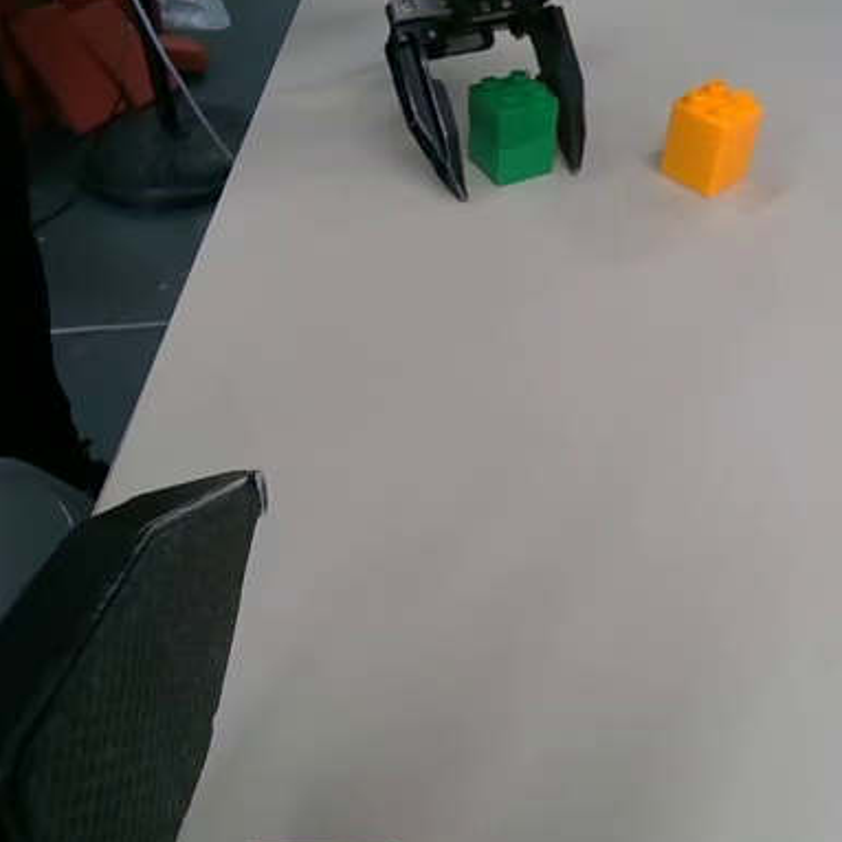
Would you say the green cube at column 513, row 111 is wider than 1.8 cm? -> yes
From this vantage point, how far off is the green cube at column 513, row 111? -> That's 15.1 in.
